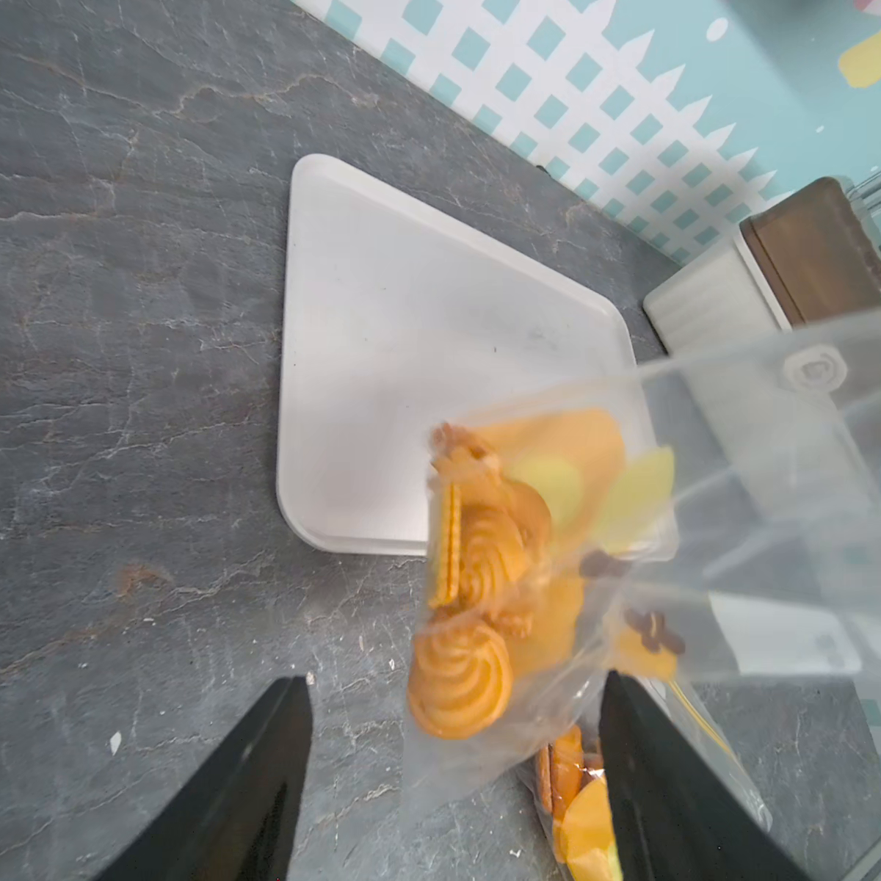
[request] What is the projected distance from the fingertips to the white tray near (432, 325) along the approach direction? No need to be exact.
[reply] 0.31 m
[request] I need to center on the white tray. Shift left or right?
[reply] left
